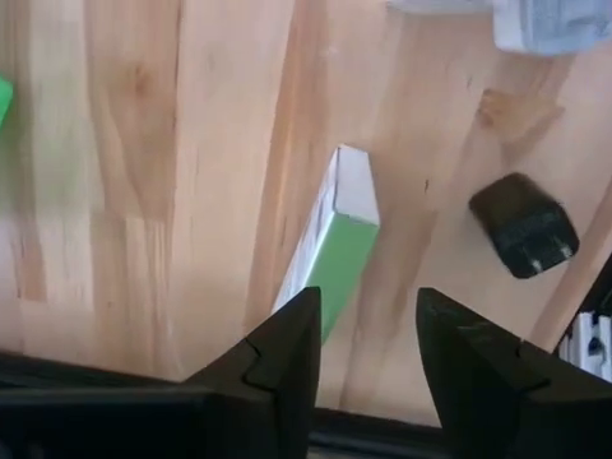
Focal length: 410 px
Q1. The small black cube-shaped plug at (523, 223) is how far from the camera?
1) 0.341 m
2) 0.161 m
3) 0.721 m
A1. 2) 0.161 m

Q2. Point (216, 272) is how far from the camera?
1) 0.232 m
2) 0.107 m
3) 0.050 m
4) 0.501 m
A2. 1) 0.232 m

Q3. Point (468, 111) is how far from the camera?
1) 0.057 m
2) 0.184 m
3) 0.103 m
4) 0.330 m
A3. 2) 0.184 m

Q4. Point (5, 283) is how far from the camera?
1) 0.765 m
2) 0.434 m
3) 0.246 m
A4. 3) 0.246 m

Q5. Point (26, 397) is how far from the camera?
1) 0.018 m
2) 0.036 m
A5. 2) 0.036 m

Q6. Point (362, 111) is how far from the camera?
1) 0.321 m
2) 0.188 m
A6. 2) 0.188 m

